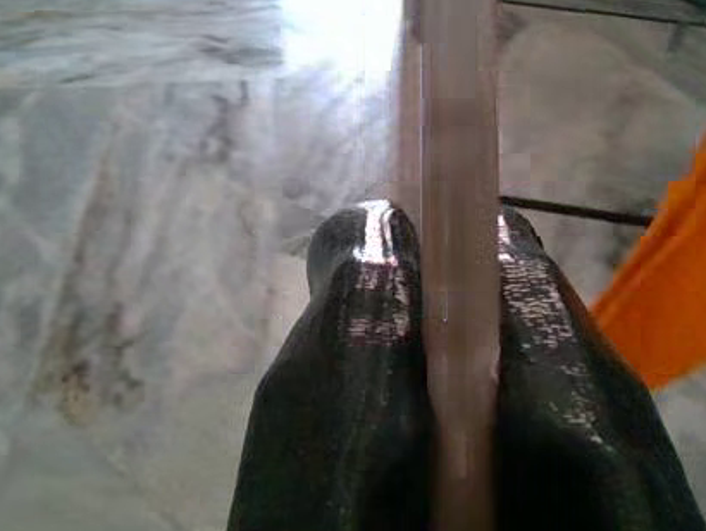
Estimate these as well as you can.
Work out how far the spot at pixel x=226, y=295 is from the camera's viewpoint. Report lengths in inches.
40.2 inches.
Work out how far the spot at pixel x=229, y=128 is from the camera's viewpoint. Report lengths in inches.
49.4 inches.
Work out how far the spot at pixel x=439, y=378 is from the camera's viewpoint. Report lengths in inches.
2.5 inches.
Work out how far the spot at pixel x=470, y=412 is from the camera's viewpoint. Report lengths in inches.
2.5 inches.
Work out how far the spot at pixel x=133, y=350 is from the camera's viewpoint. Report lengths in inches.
37.8 inches.
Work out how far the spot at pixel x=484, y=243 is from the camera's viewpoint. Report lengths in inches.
2.6 inches.
